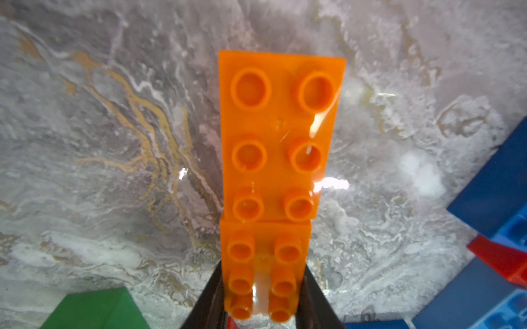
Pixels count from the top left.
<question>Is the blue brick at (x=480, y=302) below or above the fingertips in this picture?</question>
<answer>In the picture, the blue brick at (x=480, y=302) is below the fingertips.</answer>
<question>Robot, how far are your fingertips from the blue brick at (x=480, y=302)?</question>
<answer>The gap between the jaw tips and the blue brick at (x=480, y=302) is about 126 millimetres.</answer>
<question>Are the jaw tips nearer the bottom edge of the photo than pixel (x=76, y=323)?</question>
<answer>No.</answer>
